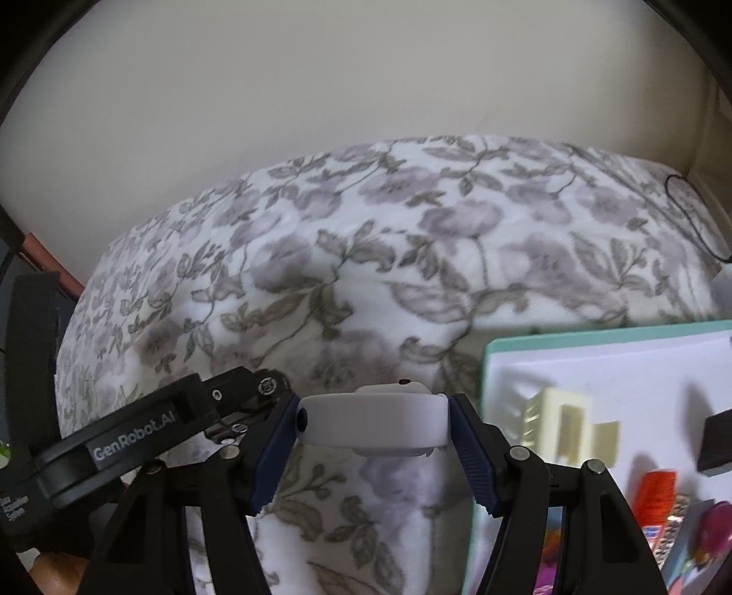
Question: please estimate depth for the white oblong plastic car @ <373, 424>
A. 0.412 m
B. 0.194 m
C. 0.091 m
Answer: C.

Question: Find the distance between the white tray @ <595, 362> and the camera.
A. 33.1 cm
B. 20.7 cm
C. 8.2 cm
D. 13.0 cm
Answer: D.

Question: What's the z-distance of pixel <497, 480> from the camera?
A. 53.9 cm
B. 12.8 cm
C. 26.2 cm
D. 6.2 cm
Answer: D.

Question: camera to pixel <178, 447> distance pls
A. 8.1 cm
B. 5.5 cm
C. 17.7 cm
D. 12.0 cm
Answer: C.

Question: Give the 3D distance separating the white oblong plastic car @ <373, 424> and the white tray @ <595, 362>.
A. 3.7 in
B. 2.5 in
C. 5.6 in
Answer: C.

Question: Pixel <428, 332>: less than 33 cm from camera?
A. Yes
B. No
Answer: A.

